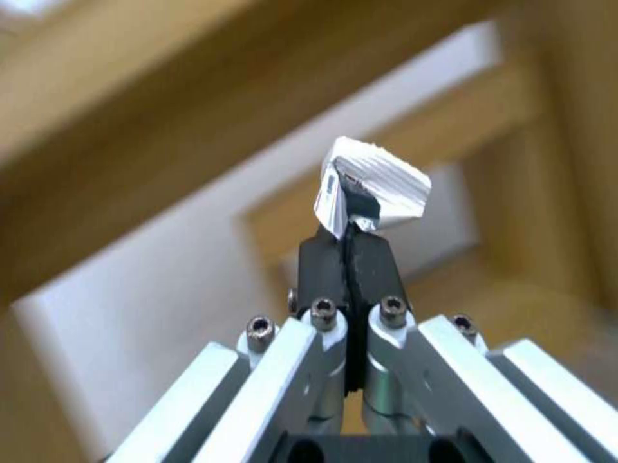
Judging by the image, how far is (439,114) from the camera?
0.507 m

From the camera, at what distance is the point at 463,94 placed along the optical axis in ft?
1.645

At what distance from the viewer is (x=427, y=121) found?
0.506m

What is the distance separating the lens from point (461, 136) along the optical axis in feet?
1.676

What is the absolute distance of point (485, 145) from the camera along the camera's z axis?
0.606 m

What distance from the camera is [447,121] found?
1.670 ft

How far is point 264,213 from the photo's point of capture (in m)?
0.476

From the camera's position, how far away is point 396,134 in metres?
0.505
